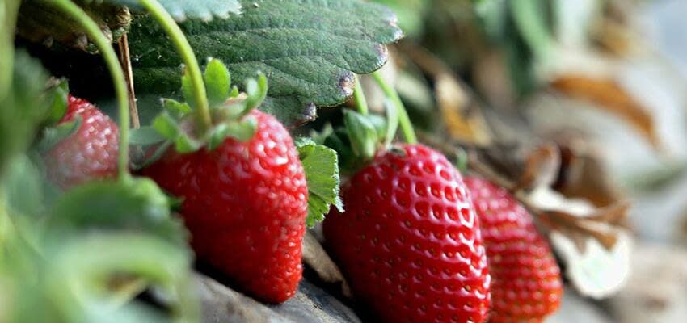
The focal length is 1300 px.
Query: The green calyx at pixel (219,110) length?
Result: 3.2 cm
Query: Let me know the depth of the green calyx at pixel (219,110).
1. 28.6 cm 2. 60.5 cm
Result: 1.
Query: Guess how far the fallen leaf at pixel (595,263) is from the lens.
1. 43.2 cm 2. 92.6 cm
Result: 1.
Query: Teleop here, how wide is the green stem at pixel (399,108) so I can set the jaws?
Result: 0.2 cm
